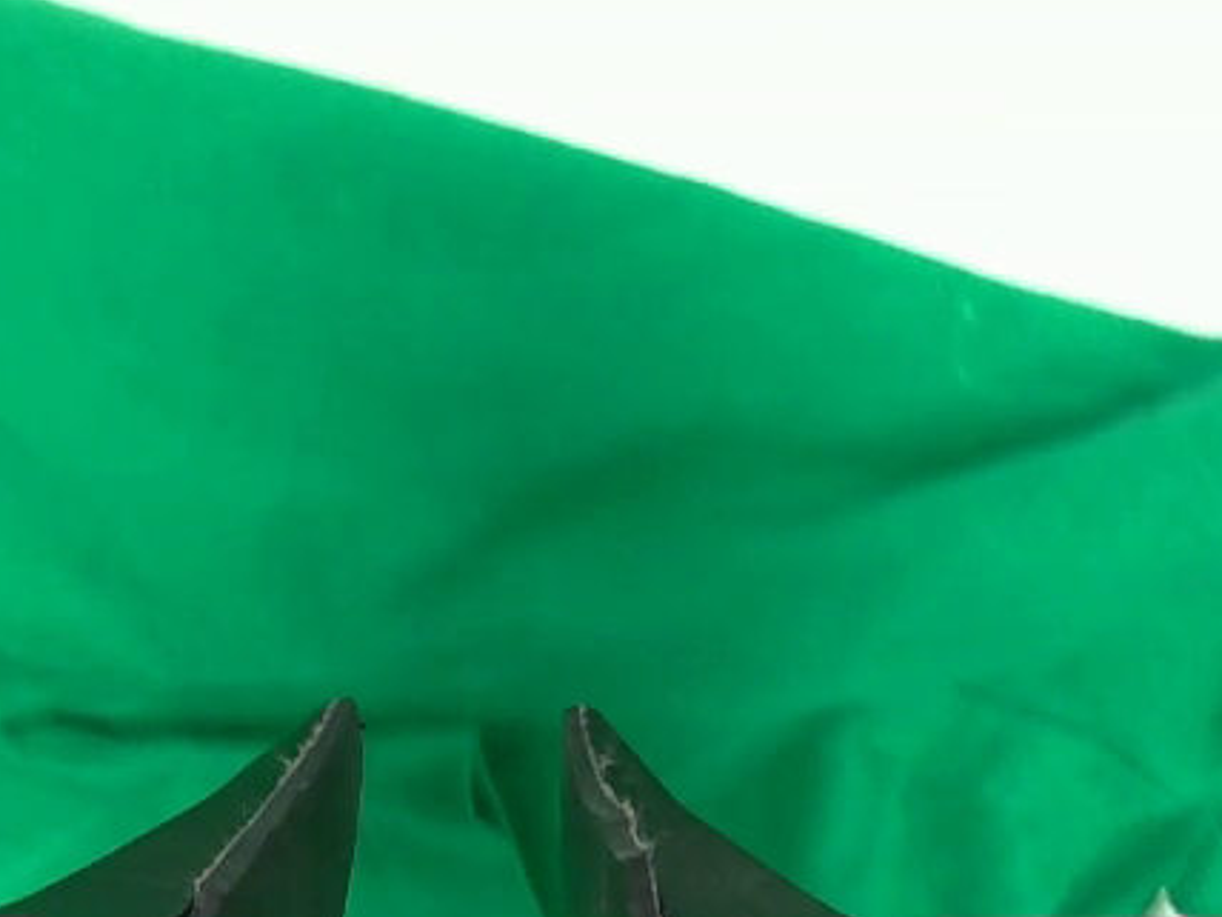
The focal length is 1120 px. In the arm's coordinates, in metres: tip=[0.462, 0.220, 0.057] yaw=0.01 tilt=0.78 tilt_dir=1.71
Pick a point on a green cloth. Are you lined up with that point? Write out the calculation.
Green cloth: pixel (92, 395)
Going straight down, the gripper lands at: (489, 691)
Offset right in the picture ≈ -0.066 m
Offset up in the picture ≈ 0.047 m
Picture right, in the arm's axes = (cos(yaw), sin(yaw)) = (cos(0.01), sin(0.01)) = (1.000, 0.010)
Picture up, in the arm's axes = (-sin(yaw), cos(yaw)) = (-0.010, 1.000)
Move = offset right * picture right + offset up * picture up = -0.066 * (1.000, 0.010) + 0.047 * (-0.010, 1.000) = (-0.066, 0.046) m
Target = tip + move = (0.462, 0.220) + (-0.066, 0.046) = (0.396, 0.266) m
Distance to move = sqrt((-0.066)^2 + 0.046^2) = 0.080 m
Lined up (within 0.02 m)? 0.080 >= 0.02, so no
